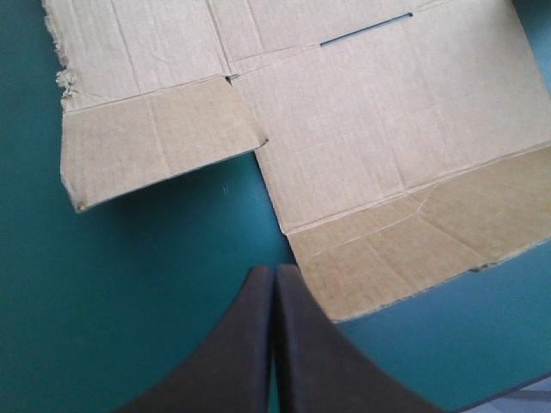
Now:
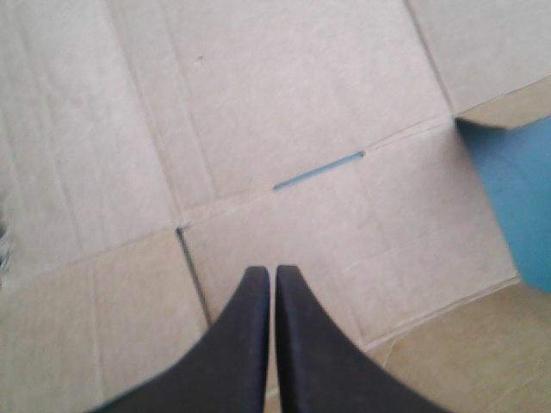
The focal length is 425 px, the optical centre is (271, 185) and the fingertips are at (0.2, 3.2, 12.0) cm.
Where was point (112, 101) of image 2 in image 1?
out of view
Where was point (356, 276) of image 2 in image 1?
[400, 127]
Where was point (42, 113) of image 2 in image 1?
out of view
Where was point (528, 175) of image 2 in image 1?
out of view
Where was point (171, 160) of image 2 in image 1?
[220, 14]
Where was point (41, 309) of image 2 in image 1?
[105, 123]
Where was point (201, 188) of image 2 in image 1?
[249, 41]
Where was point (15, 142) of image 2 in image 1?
out of view
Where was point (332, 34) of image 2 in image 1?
out of view
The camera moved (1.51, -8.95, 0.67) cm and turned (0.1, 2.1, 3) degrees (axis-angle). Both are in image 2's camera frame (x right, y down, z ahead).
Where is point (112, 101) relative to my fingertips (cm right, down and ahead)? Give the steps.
Same point in image 1: out of view, so can't triangulate
Estimated depth ≈ 26.0 cm
Right of the camera = (x - centre x) · depth / focal length = (112 - 271) · 26.0 / 425 = -9.7 cm
Down from the camera = (y - centre y) · depth / focal length = (101 - 185) · 26.0 / 425 = -5.1 cm
Offset = (right, down, depth) - fingertips = (-9.7, -5.1, 26.0) - (0.2, 3.2, 12.0) = (-9.9, -8.3, 14.0) cm
Between the fingers? no
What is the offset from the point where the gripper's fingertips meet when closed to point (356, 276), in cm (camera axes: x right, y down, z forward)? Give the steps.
Same point in image 1: (400, 127)
Lens distortion: small
With the camera's turn undone = (400, 127) rotated by (-0.1, -2.1, -3) degrees = (380, 122)
Disparity in y = 122 - 276 = -154 px
Pixels from centre = 122 - 185 = -63 px
Depth = (focal length · move down - pixels from centre · move ahead) / disparity = (425 · (-8.95) - (-63) · 0.67) / (-154) = (-3803.75 - (-42.21)) / (-154) = -3761.54 / (-154) = 24.4 cm
Right of the camera = (x - centre x) · depth / focal length = (356 - 271) · 24.4 / 425 = 4.9 cm
Down from the camera = (y - centre y) · depth / focal length = (276 - 185) · 24.4 / 425 = 5.2 cm
Offset = (right, down, depth) - fingertips = (4.9, 5.2, 24.4) - (0.2, 3.2, 12.0) = (4.7, 2.0, 12.4) cm
Between the fingers? no
